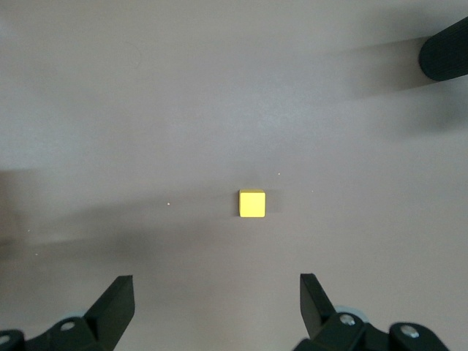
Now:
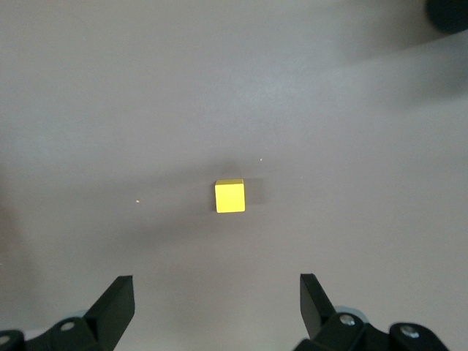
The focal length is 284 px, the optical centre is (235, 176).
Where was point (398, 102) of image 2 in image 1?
[396, 132]
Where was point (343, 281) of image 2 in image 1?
[344, 285]
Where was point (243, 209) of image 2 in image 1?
[263, 215]
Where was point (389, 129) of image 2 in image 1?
[388, 155]
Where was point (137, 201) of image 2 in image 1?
[168, 204]
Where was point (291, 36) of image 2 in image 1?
[310, 73]
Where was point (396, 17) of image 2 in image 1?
[396, 64]
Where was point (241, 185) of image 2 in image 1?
[263, 193]
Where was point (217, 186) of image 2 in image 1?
[242, 194]
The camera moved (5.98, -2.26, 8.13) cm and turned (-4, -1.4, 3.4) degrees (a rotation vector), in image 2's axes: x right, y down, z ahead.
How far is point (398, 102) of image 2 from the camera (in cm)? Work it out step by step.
In image 1: (396, 132)
Lens distortion: small
With the camera's turn undone = (396, 132) rotated by (4, 1.4, -3.4) degrees = (404, 101)
Disparity in x = 404 − 398 = 6 px, too small to triangulate
Depth by eye ≈ 49.5 cm
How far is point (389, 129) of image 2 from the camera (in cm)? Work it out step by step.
In image 1: (388, 155)
Lens distortion: small
With the camera's turn undone = (388, 155) rotated by (4, 1.4, -3.4) degrees = (396, 125)
Disparity in x = 396 − 389 = 7 px, too small to triangulate
Depth by eye ≈ 50.4 cm
